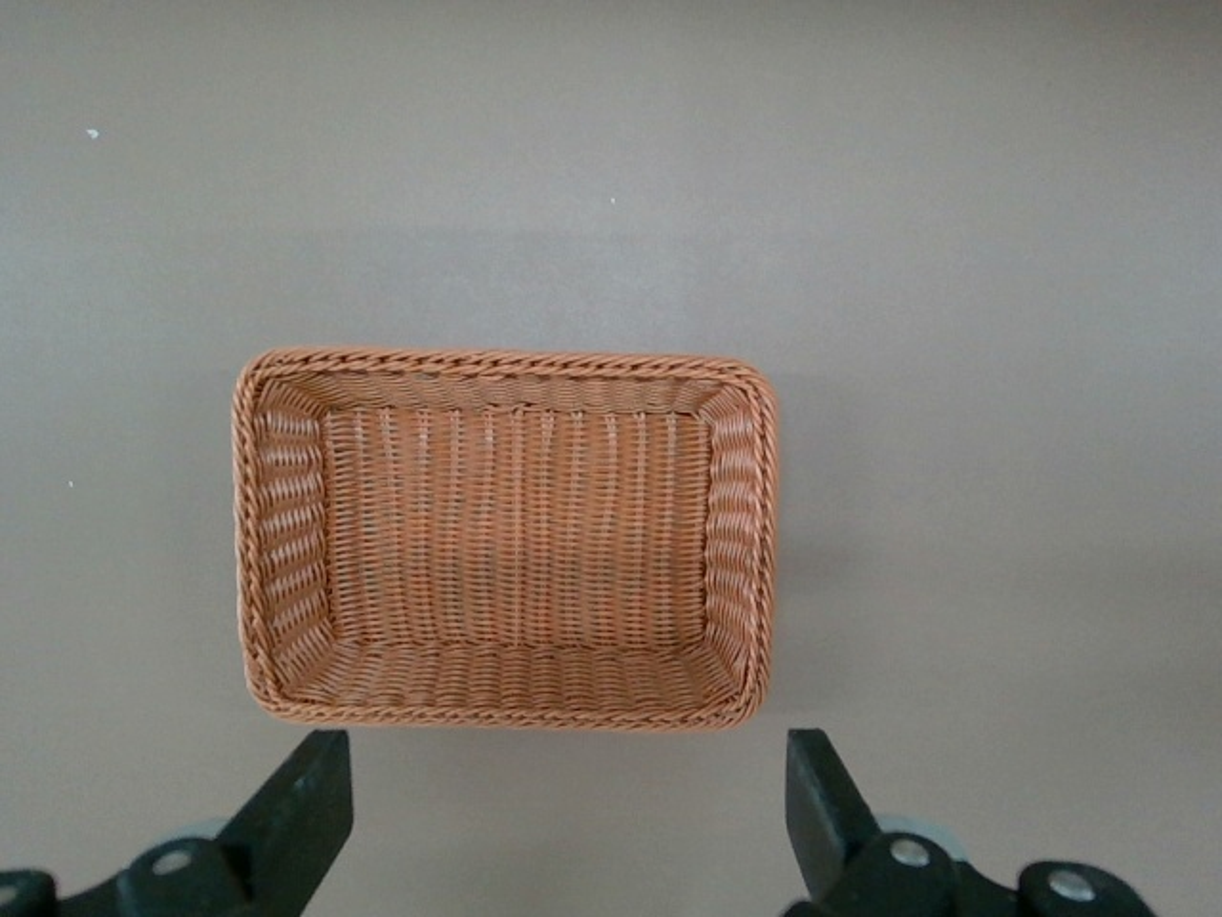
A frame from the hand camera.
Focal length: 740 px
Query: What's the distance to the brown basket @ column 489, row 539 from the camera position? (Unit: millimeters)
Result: Roughly 526 millimeters.
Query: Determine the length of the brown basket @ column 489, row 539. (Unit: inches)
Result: Roughly 13.2 inches.
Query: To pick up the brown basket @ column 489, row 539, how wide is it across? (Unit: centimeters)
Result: Roughly 23.7 centimeters.
